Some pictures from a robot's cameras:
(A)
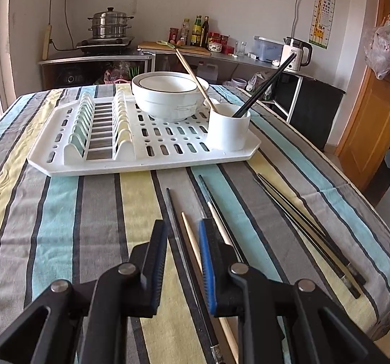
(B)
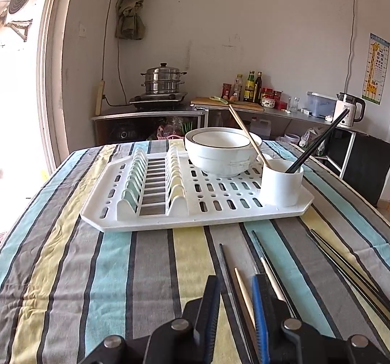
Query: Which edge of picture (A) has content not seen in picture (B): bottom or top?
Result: Bottom.
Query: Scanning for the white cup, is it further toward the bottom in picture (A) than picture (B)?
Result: No.
